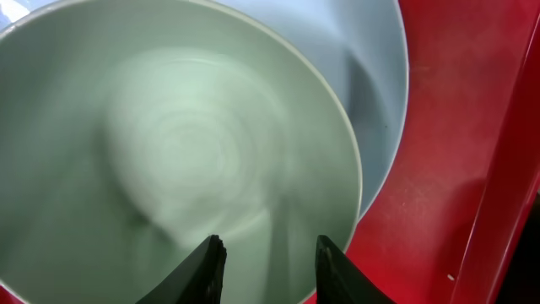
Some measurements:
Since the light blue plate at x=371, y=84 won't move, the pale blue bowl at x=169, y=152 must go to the right in the image to meet it.
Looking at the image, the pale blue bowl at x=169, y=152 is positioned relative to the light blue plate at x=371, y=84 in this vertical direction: down.
